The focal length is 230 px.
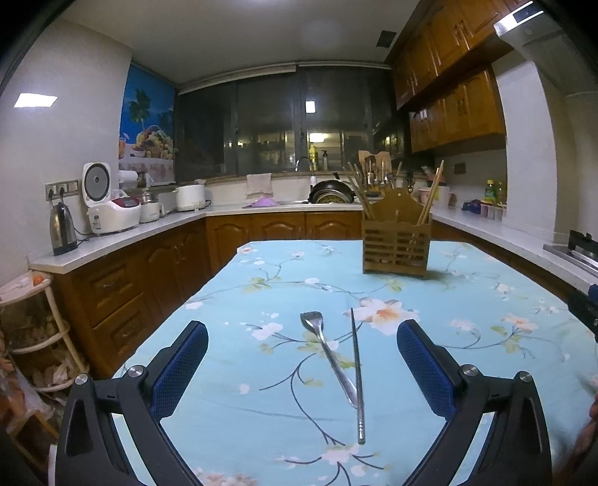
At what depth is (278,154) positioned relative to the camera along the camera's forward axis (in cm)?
195.7

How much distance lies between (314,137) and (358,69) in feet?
2.73

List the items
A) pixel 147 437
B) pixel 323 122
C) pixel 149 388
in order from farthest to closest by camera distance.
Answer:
pixel 323 122, pixel 149 388, pixel 147 437

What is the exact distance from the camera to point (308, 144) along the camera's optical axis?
1902mm

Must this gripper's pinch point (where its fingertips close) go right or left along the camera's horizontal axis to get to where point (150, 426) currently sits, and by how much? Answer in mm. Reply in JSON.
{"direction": "left", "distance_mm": 41}

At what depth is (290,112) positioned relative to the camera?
184.4 cm

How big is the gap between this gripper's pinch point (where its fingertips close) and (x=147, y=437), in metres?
0.10

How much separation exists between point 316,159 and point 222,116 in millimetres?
1040

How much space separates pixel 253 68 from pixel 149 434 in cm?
234.4

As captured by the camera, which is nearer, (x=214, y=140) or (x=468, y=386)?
(x=468, y=386)

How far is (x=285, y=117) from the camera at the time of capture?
186.4cm

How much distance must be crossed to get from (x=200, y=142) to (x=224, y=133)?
27.2 centimetres

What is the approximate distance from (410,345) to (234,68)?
229.7cm

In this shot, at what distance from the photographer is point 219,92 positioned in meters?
1.85

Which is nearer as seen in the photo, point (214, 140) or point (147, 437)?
point (147, 437)

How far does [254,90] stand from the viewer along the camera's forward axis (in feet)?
5.95

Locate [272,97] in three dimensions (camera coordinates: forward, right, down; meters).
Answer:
(1.821, -0.256, -1.492)

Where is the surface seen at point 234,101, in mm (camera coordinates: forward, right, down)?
(1863, -630, -1526)

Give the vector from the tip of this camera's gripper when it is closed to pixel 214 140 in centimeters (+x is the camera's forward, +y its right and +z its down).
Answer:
(186.1, -83.1, -119.2)

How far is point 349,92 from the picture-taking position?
171.5 cm

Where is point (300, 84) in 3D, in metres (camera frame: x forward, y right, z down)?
(1.751, -0.001, -1.599)

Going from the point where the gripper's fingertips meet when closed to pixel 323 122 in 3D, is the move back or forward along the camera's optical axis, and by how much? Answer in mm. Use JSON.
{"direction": "forward", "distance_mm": 1703}

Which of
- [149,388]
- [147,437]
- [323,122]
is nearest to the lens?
[147,437]

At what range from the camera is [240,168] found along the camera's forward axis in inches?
79.78

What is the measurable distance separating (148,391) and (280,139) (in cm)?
217.4

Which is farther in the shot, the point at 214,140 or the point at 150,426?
the point at 214,140

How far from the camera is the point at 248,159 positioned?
6.560ft
